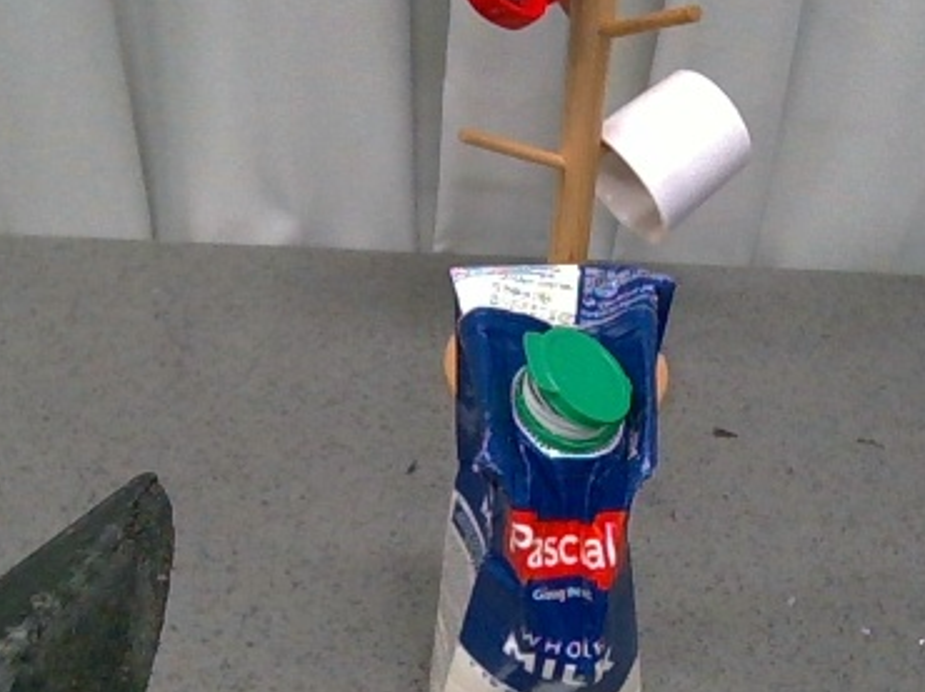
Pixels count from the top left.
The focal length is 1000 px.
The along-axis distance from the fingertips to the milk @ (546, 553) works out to 12 cm.
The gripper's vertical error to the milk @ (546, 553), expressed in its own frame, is 11 cm down.
